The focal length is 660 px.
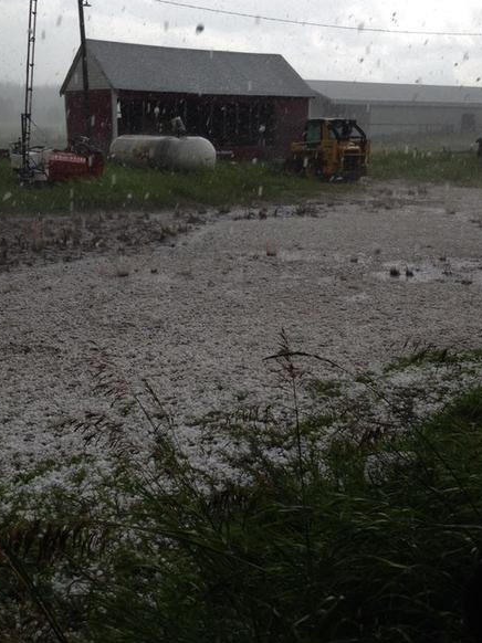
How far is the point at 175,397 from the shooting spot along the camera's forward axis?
16.9ft

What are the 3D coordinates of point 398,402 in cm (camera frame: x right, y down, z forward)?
(118, 61, 498)

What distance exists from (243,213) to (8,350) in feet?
33.4

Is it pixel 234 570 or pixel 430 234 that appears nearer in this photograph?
pixel 234 570

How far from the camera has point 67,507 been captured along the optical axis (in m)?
3.71

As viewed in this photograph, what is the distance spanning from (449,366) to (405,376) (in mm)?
542

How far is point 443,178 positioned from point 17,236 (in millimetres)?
17270

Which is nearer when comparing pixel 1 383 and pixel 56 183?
pixel 1 383

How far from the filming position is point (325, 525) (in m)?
2.59

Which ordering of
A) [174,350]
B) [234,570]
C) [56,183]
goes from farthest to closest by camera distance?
[56,183] → [174,350] → [234,570]

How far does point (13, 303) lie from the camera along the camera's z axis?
7.88 m

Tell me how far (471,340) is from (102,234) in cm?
791

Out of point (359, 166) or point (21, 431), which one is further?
point (359, 166)

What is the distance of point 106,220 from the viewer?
14.2 meters

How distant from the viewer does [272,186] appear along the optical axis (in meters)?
20.0

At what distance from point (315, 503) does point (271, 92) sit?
1116 inches

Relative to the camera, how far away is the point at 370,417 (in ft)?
15.5

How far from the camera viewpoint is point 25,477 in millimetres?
4065

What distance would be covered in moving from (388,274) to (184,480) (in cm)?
737

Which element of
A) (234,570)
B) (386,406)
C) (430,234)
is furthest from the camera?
(430,234)

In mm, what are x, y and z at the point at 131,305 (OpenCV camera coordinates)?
(-1293, -188, 7757)

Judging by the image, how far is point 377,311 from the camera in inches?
300

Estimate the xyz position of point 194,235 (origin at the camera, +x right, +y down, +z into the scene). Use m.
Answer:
(-0.90, -1.64, 12.68)
